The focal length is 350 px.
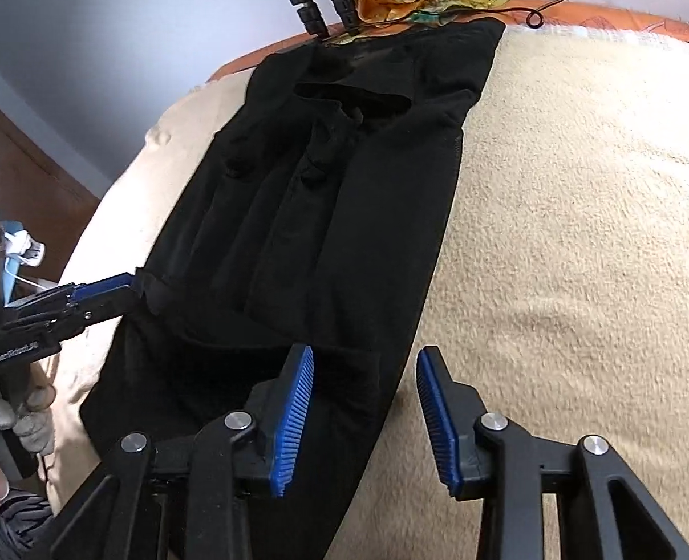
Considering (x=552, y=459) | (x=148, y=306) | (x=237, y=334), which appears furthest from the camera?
(x=148, y=306)

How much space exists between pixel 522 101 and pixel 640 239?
0.117 metres

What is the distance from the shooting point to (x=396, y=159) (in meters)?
0.192

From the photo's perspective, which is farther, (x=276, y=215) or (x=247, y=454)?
(x=276, y=215)

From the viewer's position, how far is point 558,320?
125 mm

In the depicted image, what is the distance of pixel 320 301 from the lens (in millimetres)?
166

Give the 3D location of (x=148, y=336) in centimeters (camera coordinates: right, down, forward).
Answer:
(-12.2, 3.6, 19.5)

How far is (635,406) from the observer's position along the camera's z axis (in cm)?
9.5

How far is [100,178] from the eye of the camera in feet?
4.331

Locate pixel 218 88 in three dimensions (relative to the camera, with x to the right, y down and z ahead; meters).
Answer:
(-0.174, -0.256, 0.406)

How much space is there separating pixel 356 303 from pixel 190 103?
0.446 m

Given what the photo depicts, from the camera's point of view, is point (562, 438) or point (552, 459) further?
point (562, 438)

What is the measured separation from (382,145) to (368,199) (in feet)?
0.135

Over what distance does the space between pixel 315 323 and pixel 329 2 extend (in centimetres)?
36.4

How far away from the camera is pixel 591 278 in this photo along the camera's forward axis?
0.125 m

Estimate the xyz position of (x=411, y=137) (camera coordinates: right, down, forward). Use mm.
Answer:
(39, -83, 193)

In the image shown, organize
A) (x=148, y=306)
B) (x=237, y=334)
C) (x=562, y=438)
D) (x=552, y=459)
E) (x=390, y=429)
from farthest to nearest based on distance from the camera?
(x=148, y=306), (x=237, y=334), (x=390, y=429), (x=562, y=438), (x=552, y=459)

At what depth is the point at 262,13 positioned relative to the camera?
398 mm

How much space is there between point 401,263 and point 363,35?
0.295 m

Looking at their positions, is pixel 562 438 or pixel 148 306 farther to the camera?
pixel 148 306

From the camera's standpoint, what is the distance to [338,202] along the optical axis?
0.637ft

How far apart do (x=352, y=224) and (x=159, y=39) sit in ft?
2.079

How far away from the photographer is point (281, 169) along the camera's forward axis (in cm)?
23.2
